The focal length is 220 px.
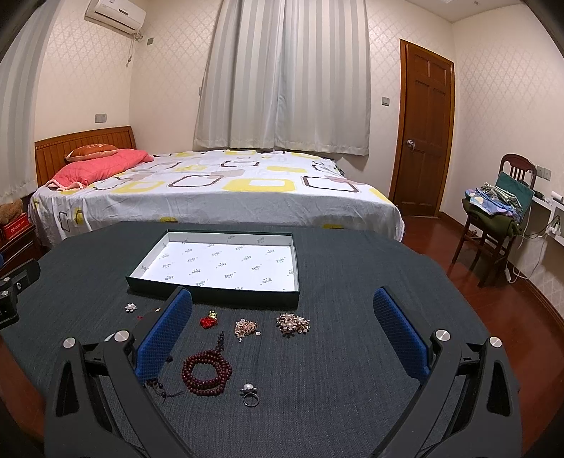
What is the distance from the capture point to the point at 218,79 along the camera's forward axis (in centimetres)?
163.6

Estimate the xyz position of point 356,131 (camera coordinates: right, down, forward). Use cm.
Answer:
(70.2, -92.0, 184.9)

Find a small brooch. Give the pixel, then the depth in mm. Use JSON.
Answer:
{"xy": [246, 327], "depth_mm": 300}

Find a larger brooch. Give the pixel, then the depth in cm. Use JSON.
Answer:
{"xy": [293, 323], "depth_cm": 30.4}

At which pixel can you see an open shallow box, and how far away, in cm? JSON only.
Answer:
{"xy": [215, 293], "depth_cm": 33.9}

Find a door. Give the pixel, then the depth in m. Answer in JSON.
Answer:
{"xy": [422, 140], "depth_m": 1.875}

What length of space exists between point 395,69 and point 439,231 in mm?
1780

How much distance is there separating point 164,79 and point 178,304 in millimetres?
2511

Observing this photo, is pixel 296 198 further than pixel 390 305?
Yes

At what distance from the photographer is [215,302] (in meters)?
0.349

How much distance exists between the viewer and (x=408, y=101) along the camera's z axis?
1708 mm

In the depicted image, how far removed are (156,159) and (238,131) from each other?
2.584ft

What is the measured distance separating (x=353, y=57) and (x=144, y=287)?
2293mm

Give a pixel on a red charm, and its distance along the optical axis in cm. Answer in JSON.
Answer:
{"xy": [209, 321], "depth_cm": 30.5}

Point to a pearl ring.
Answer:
[250,394]

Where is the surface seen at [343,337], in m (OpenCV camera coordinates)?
(0.093, 0.165, 0.294)

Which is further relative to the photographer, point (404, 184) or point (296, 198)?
point (404, 184)

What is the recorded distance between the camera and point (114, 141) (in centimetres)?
158.4

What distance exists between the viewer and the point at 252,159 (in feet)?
4.865

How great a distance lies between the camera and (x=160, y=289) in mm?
337

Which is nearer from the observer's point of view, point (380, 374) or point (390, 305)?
point (390, 305)

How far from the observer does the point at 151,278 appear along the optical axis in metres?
0.388

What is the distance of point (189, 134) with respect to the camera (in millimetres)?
1921
